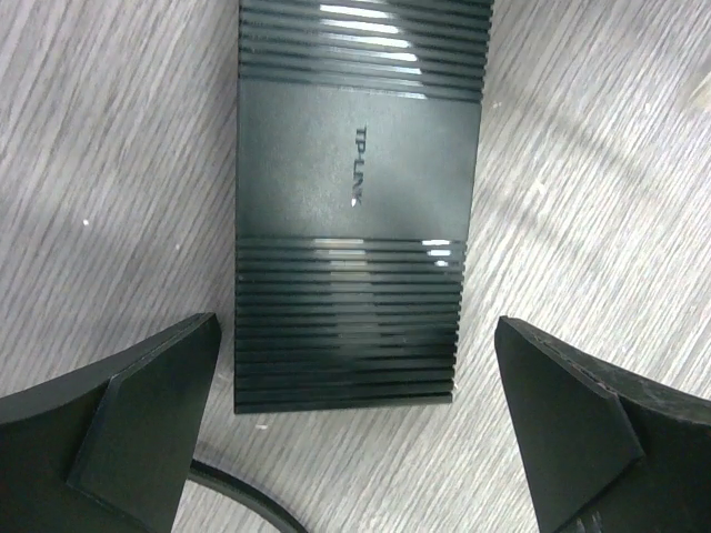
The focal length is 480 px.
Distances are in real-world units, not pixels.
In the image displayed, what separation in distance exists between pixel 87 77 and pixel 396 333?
0.111 metres

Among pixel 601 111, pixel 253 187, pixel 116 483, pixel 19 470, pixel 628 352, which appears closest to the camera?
pixel 19 470

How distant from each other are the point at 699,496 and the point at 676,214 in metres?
0.154

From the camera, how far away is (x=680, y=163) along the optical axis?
0.178m

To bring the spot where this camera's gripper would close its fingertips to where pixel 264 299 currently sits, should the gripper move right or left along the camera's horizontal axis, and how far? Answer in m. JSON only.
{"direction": "left", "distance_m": 0.024}

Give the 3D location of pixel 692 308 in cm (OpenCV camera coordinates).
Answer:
(14.0, 1.7, 19.4)

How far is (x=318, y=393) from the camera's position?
0.136 m

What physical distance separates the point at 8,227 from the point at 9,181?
13 millimetres

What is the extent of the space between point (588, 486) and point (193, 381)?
3.81 inches

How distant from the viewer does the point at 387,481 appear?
0.590 feet

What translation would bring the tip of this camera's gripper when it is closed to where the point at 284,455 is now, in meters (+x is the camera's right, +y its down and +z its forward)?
(-0.024, 0.048, 0.019)

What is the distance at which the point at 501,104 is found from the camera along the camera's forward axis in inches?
6.23

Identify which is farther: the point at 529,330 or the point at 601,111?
the point at 601,111

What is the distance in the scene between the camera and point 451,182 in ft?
0.435

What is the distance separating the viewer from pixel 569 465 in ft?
0.321

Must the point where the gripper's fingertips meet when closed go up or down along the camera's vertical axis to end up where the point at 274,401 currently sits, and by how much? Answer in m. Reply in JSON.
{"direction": "down", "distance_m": 0.019}

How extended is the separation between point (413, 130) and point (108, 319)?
0.106m

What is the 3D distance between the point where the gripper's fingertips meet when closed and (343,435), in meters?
0.048

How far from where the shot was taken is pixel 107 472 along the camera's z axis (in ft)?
0.283

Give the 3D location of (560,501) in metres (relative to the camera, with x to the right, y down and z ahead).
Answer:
(0.044, 0.051, 0.102)

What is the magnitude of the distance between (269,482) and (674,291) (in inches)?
6.86

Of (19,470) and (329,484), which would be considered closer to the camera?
(19,470)

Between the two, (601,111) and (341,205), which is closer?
(341,205)

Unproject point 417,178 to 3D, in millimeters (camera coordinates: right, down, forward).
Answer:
(17, -24, 130)

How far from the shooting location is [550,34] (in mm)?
157

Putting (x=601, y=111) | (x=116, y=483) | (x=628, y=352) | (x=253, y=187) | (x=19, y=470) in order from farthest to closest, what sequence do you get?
(x=628, y=352)
(x=601, y=111)
(x=253, y=187)
(x=116, y=483)
(x=19, y=470)

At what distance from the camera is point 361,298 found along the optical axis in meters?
0.134
